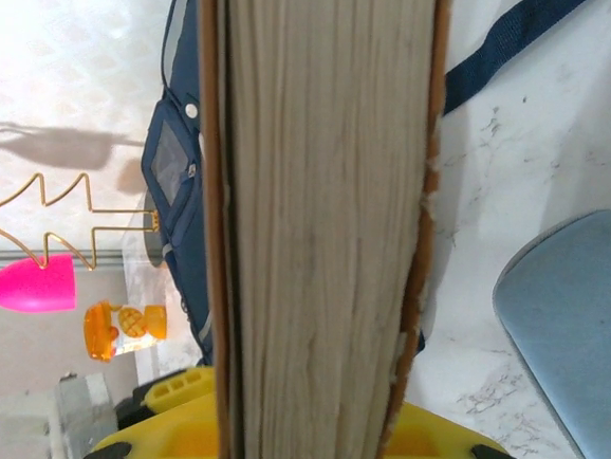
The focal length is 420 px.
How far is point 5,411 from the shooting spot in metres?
0.199

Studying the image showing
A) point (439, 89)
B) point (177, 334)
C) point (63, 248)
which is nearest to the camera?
point (439, 89)

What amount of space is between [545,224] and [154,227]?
59.2cm

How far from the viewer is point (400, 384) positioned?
2.41 inches

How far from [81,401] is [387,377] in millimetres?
197

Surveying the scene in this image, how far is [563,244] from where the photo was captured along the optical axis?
17.4cm

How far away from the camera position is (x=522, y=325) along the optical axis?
18.6 cm

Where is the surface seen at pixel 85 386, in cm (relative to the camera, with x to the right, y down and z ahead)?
(-11.4, 8.1, 20.9)

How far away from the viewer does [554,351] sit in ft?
0.572

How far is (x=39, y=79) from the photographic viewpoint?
515 mm

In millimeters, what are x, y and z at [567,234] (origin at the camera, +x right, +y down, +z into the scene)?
(110, 2, 175)

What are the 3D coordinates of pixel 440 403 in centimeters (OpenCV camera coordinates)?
(8.6, 11.1, 26.3)

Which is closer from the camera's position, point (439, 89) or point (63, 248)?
point (439, 89)

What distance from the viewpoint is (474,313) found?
24.5 centimetres

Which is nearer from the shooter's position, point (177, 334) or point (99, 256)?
point (177, 334)

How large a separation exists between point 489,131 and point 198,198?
293 millimetres

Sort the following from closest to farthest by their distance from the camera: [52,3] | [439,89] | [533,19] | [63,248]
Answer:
[439,89], [533,19], [52,3], [63,248]

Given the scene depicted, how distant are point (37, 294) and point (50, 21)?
342mm

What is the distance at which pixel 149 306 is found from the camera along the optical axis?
686 millimetres

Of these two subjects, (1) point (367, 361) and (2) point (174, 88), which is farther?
(2) point (174, 88)

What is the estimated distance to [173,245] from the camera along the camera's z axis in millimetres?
493

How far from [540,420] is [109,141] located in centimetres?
66.3

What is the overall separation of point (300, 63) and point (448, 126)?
233 millimetres
